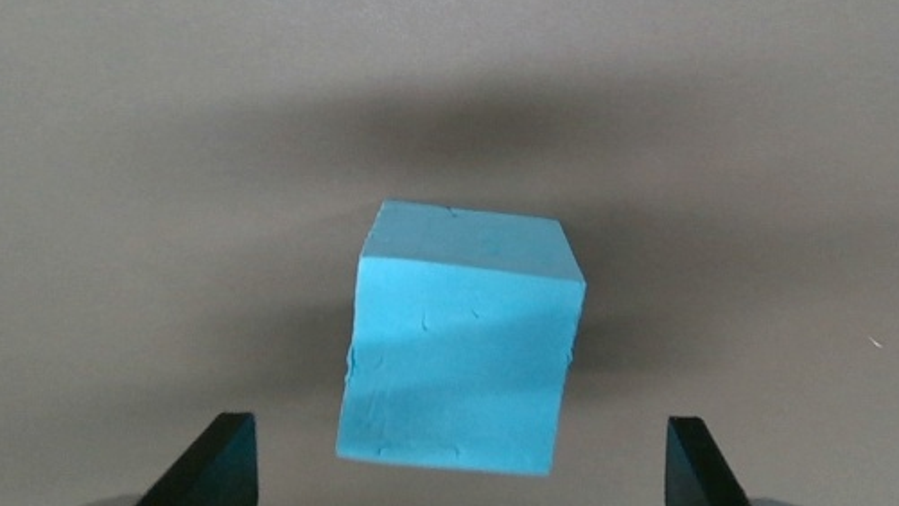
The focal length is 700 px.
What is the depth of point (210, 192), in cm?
23.0
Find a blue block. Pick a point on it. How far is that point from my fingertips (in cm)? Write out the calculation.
Where the fingertips would meet: at (464, 432), depth ≈ 16.4 cm
Blue block: at (469, 296), depth ≈ 18.4 cm
Forward = object depth − fingertip depth = 18.4 − 16.4 = 2.0 cm
Right of the fingertips ≈ 0.0 cm
Down from the fingertips ≈ -2.9 cm
Straight-line distance = √(forward² + right² + down²) = √(2.0² + 0.0² + (-2.9)²) = 3.5 cm
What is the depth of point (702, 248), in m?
0.249
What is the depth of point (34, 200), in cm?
22.6
